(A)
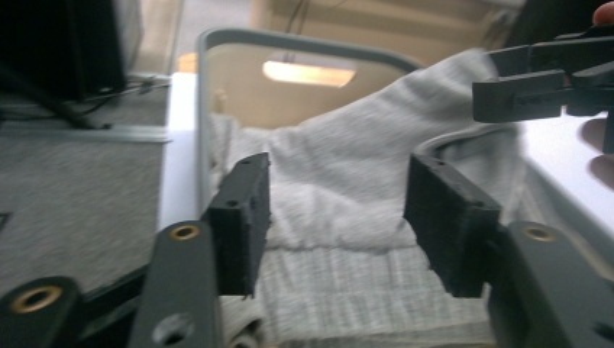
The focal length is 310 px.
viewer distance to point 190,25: 219 cm
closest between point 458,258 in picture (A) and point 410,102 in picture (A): point 458,258 in picture (A)
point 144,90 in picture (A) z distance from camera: 150 cm
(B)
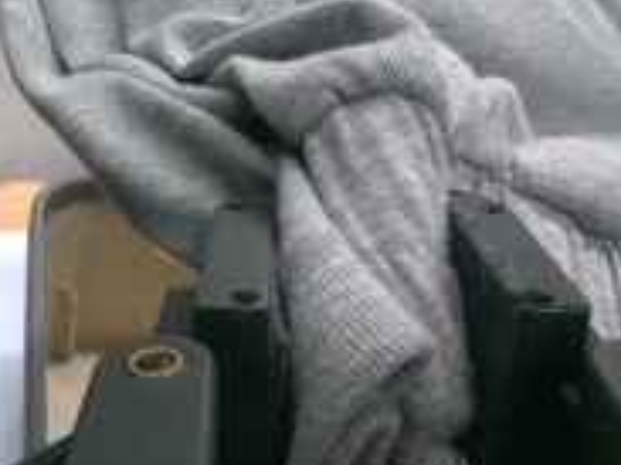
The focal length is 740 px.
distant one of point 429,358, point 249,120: point 249,120
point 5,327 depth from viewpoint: 35 cm
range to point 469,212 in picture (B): 10 cm
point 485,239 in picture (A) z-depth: 7 cm
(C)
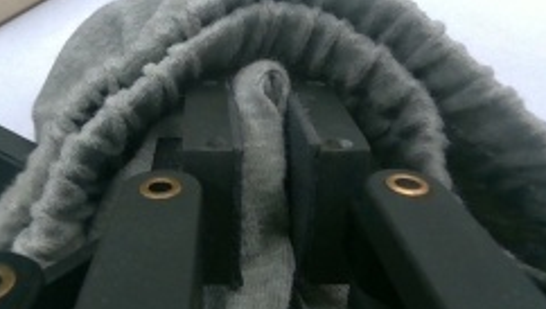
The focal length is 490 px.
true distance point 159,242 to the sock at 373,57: 6 cm
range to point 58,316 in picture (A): 5 cm
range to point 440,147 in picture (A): 21 cm
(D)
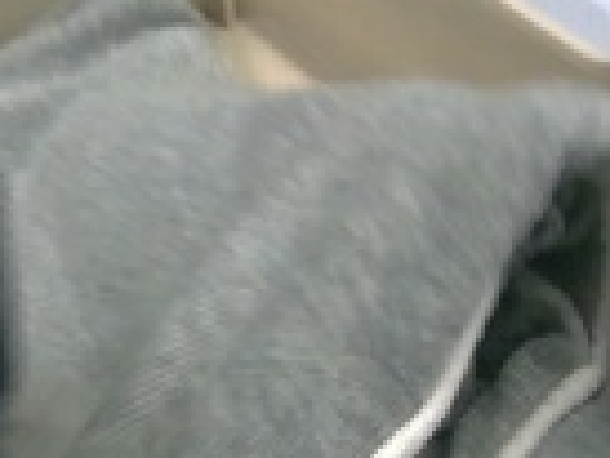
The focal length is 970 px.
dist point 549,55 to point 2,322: 15 cm
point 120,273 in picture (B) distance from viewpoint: 33 cm
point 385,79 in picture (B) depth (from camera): 11 cm
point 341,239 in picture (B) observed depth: 10 cm
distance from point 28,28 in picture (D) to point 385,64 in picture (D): 9 cm
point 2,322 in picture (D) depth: 9 cm
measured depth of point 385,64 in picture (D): 25 cm
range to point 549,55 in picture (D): 21 cm
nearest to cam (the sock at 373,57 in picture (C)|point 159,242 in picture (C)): point 159,242 in picture (C)
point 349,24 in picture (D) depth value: 26 cm
